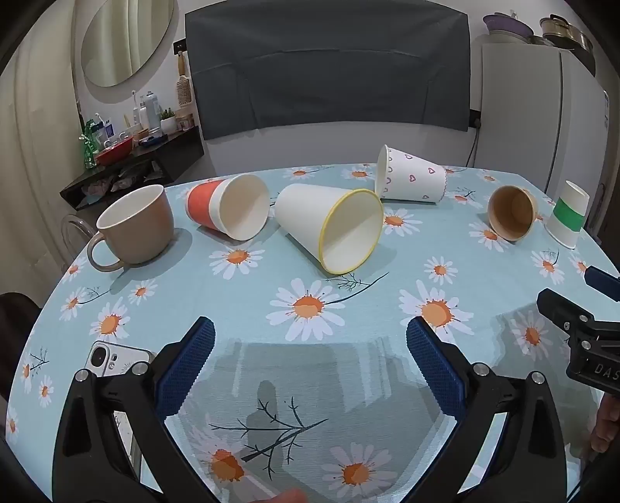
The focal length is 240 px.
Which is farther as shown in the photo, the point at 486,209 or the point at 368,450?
the point at 486,209

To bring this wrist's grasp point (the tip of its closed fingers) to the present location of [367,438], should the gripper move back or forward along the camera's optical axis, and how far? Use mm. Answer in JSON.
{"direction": "back", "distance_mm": 27}

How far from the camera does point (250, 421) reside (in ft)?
0.380

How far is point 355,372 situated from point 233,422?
85 mm

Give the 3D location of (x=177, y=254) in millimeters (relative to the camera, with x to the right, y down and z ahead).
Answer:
(-155, 3, 250)

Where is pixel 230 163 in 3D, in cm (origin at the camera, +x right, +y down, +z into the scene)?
(-33.5, -37.8, 92.8)

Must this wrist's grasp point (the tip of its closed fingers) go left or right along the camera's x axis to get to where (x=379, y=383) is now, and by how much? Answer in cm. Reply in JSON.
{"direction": "right", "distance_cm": 4.5}

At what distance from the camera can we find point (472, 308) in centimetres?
16.5

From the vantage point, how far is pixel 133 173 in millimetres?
694

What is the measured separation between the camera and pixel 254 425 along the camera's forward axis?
114mm

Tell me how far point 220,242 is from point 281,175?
19.9 centimetres

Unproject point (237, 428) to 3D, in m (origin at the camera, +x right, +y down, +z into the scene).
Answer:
(-0.044, 0.108, 0.112)

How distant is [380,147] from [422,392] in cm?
95.2

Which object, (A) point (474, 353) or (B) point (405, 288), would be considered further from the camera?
(B) point (405, 288)

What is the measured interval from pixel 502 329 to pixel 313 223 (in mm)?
185

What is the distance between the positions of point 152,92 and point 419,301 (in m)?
1.144

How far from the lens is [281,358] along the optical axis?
15.2 cm

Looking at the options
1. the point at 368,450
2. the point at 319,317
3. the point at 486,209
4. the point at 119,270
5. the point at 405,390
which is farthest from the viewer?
the point at 486,209

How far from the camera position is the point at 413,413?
112 mm

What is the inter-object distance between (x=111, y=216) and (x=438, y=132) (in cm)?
111.8

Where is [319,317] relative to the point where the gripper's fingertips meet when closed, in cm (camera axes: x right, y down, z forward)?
(0.8, 1.5, 4.6)

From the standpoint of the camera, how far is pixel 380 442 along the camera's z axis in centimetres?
10.0

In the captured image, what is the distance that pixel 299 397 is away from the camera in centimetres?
12.9

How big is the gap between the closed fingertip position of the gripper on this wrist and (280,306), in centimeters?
6.2

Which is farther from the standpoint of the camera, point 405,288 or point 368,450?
point 405,288

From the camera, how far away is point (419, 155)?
902 mm

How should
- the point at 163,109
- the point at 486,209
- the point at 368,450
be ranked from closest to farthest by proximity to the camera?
the point at 368,450
the point at 486,209
the point at 163,109
